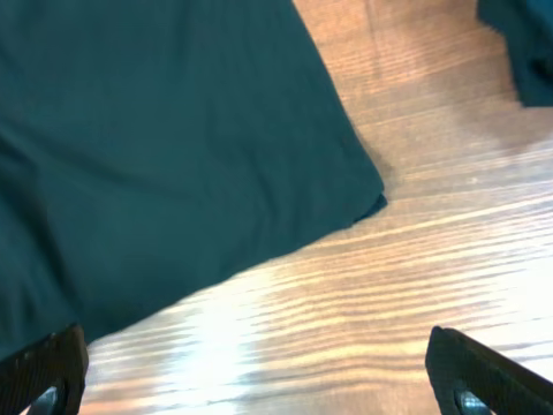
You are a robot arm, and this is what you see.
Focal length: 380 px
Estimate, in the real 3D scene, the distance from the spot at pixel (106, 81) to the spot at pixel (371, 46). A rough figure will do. 0.25 m
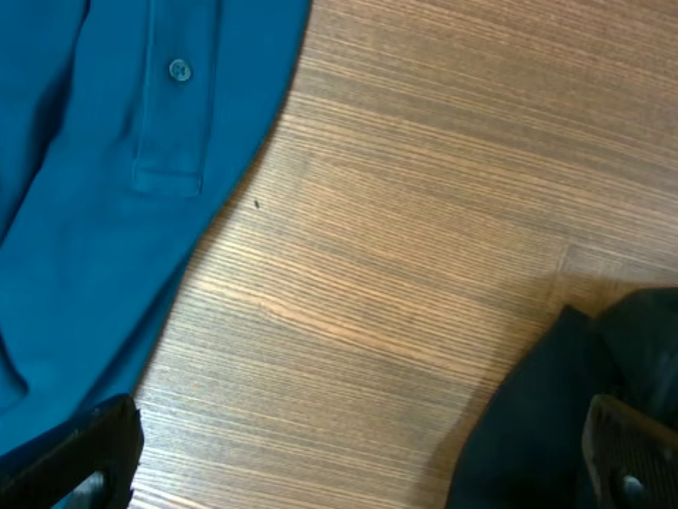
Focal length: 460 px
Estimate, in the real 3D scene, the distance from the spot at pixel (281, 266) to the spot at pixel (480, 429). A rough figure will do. 0.15 m
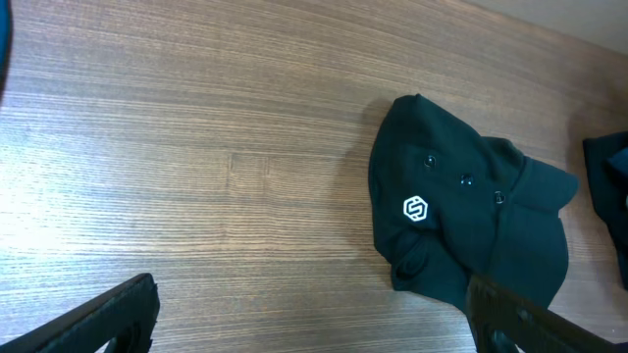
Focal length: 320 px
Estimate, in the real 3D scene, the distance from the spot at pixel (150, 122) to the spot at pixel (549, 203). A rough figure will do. 0.39 m
